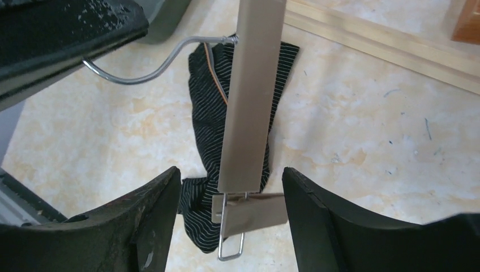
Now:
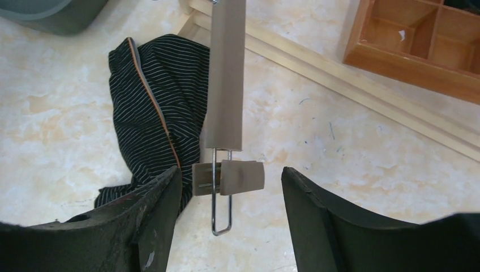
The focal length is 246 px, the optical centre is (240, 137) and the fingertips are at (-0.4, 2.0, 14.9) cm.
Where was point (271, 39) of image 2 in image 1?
[347, 24]
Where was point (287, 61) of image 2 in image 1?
[368, 47]
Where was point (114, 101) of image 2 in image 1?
[193, 101]
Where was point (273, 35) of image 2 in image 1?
[350, 19]
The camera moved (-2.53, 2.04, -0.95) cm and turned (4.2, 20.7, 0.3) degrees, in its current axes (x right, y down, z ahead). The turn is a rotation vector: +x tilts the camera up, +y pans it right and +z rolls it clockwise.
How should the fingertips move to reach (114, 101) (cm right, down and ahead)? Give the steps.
Same point in image 1: (193, 101)
Lens distortion: small
With the camera's turn undone = (193, 101) rotated by (-4.2, -20.7, -0.3) degrees = (90, 116)
Parallax in x = 90 − 114 = -24 px
Pixels from centre = 90 − 240 = -150 px
Depth = (focal length × move right − pixels from centre × move ahead) ÷ parallax = (246 × (-2.53) − (-150) × (-0.95)) ÷ (-24) = (-622.38 − 142.5) ÷ (-24) = -764.88 ÷ (-24) = 31.9 cm
Right of the camera = (x − centre x) × depth ÷ focal length = (114 − 240) × 31.9 ÷ 246 = -16.3 cm
Down from the camera = (y − centre y) × depth ÷ focal length = (101 − 137) × 31.9 ÷ 246 = -4.7 cm
Offset = (right, down, depth) − fingertips = (-16.3, -4.7, 31.9) − (-0.4, 2.0, 14.9) = (-15.9, -6.7, 17.0) cm
Between the fingers? no
